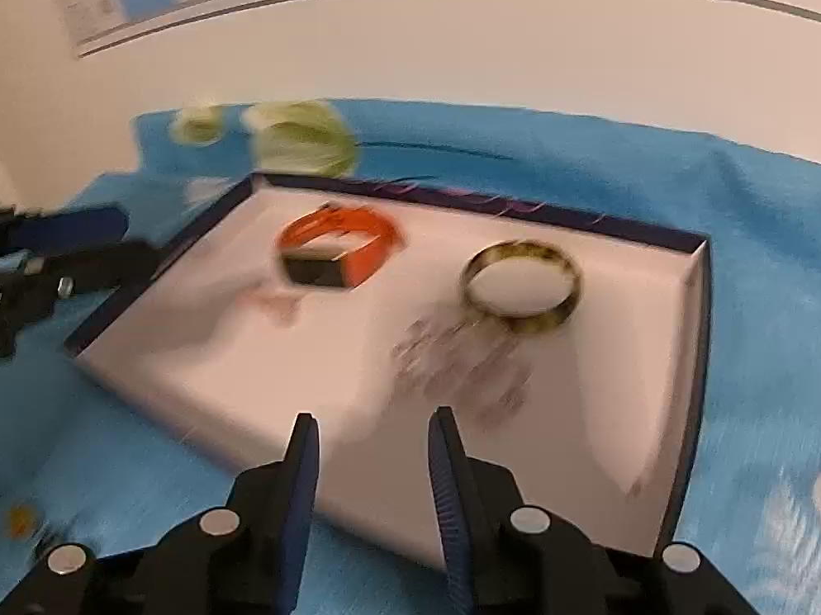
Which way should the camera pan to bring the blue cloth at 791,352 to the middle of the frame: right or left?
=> right
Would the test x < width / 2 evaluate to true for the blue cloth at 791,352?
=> no
